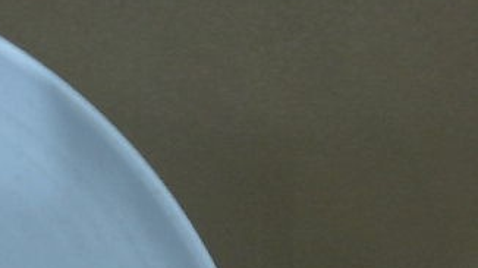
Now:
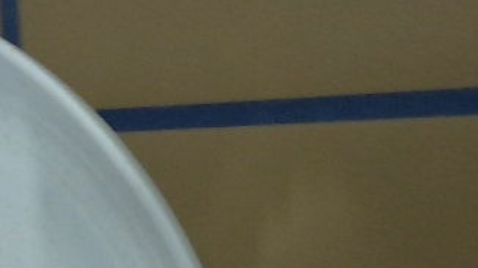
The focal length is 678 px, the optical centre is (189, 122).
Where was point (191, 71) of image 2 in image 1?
out of view
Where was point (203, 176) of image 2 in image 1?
out of view
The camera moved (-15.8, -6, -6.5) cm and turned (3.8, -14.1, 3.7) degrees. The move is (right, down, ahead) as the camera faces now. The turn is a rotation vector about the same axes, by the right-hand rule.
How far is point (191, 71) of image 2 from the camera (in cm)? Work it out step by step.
In image 1: out of view, so can't triangulate
Estimated depth ~ 27.2 cm
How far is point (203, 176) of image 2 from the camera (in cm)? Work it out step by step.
In image 1: out of view, so can't triangulate
Estimated depth ~ 27.2 cm
